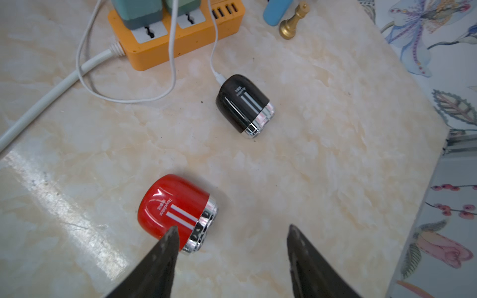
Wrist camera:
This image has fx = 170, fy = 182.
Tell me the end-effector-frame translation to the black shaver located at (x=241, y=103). Move 0.8 cm right, 3.9 cm up and 13.1 cm forward.
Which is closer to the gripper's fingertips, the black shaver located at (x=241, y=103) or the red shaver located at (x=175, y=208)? The closer one is the red shaver.
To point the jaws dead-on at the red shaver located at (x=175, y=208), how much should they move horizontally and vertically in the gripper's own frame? The sideways and vertical offset from the gripper's axis to the red shaver located at (x=175, y=208) is 5.4 cm left and 3.2 cm down.
